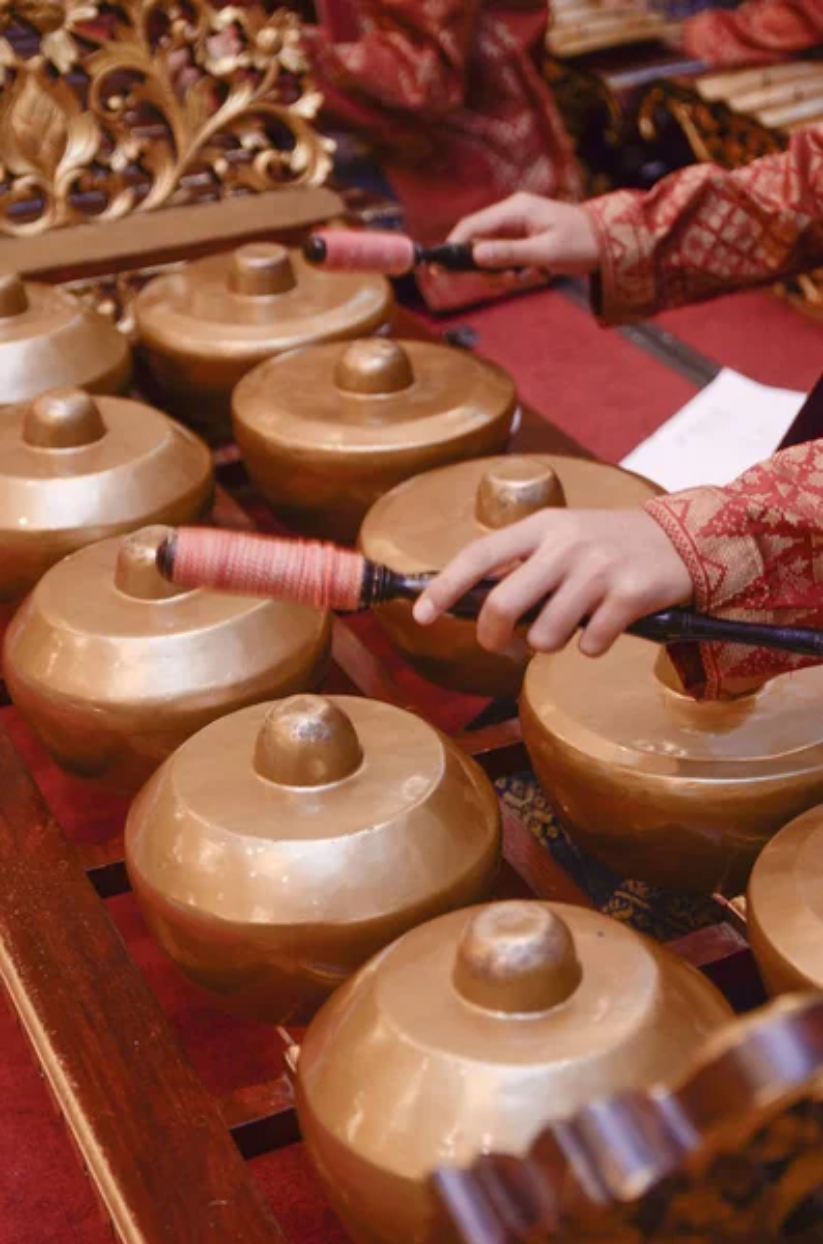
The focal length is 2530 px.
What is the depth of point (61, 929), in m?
1.26
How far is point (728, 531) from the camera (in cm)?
118.7
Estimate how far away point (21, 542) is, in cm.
148.2
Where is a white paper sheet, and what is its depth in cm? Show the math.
Pixel: (718, 434)
Edges: (639, 473), (805, 394)
Size in pixels = √((805 − 639)² + (473 − 394)²) = 184 px
Actual size ≈ 15.5 cm
Distance from the camera = focal length × actual size / size in pixels = 2530 × 15.5 / 184 = 213.1 cm
